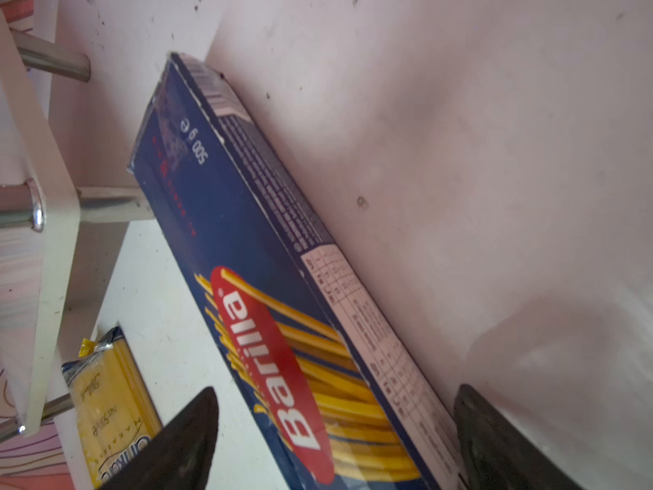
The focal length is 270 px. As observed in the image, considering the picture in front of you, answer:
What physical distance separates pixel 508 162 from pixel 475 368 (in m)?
0.068

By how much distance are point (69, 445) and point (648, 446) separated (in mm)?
872

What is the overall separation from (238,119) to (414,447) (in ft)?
0.446

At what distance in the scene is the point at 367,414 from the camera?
88 mm

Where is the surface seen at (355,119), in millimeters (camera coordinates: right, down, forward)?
(12, -48, 111)

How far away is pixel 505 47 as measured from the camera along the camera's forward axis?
80mm

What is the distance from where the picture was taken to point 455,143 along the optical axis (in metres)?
0.092

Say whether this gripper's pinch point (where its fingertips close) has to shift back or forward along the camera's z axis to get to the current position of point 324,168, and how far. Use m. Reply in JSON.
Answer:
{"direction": "forward", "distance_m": 0.029}

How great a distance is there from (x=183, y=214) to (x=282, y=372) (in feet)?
0.257

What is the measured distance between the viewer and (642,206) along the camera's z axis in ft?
0.228

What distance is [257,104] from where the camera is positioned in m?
0.141

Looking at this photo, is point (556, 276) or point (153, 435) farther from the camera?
point (153, 435)

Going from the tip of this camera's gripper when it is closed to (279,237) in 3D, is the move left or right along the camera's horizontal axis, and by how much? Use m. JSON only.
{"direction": "left", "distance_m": 0.018}

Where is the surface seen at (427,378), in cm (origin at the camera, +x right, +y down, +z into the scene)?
(4.1, 5.1, 11.0)

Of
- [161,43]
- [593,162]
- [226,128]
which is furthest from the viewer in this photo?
[161,43]

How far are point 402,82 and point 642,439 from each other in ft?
0.411

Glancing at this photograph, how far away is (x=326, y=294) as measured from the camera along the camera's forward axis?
97 mm

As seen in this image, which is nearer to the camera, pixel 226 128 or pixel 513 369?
pixel 513 369

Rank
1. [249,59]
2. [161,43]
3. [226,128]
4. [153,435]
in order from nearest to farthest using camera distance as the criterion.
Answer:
[226,128], [249,59], [161,43], [153,435]

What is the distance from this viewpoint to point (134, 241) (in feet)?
0.830

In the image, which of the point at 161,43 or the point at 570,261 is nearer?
the point at 570,261

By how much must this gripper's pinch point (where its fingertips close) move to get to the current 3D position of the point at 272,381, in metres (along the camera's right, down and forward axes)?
(-0.020, -0.003, 0.007)

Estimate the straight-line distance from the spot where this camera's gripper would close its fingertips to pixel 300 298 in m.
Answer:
0.034

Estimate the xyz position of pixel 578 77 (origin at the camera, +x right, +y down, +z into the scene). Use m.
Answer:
(0.068, -0.042, 0.072)

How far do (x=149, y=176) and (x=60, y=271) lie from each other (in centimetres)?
12.6

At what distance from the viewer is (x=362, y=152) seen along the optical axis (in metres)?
0.112

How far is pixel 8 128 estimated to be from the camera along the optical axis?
18.0 cm
